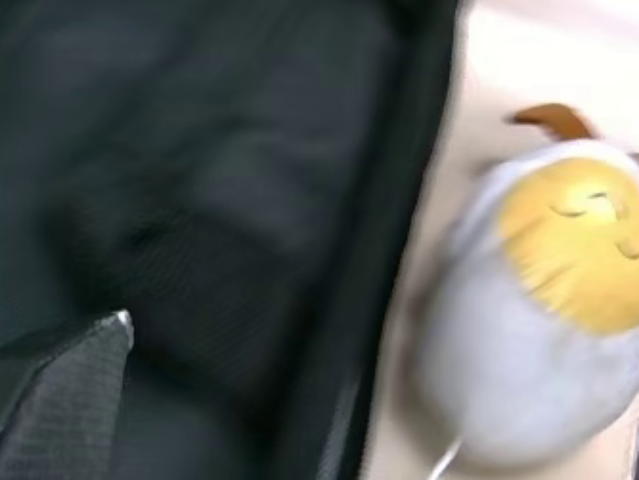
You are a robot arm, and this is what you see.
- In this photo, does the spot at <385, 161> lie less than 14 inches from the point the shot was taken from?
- yes
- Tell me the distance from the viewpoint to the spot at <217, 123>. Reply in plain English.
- The photo places the spot at <217, 123> at a depth of 6.8 inches.
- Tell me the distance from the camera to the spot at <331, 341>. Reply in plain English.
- The spot at <331, 341> appears at a camera distance of 6.3 inches.
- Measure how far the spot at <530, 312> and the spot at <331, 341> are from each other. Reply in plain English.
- The Euclidean distance from the spot at <530, 312> to the spot at <331, 341> measures 1.8 inches.
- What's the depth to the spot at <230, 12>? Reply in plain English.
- The camera sees the spot at <230, 12> at a depth of 7.8 inches.
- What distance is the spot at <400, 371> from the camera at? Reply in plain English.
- The spot at <400, 371> appears at a camera distance of 7.1 inches.
